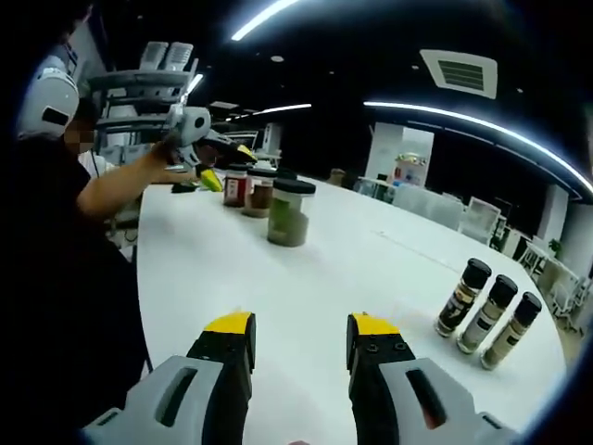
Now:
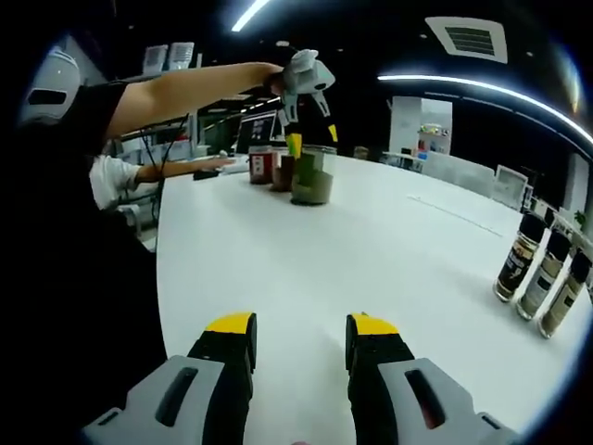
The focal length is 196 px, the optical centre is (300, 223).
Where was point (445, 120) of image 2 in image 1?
[424, 149]
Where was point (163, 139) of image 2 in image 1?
[146, 139]
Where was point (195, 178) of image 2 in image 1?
[173, 191]
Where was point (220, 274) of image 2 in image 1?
[194, 296]
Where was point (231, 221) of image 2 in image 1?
[205, 244]
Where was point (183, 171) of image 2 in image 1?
[162, 180]
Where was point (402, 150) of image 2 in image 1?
[378, 176]
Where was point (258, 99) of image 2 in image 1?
[245, 110]
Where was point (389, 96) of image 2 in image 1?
[372, 122]
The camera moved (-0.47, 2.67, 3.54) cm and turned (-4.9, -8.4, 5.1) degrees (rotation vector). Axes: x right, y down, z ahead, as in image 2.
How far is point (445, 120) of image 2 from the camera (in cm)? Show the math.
Match in image 1: (424, 149)
Lens distortion: too large to triangulate
Estimated depth ≈ 256.7 cm
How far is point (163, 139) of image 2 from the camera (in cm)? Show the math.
Match in image 1: (146, 139)
Lens distortion: too large to triangulate
Estimated depth ≈ 242.6 cm
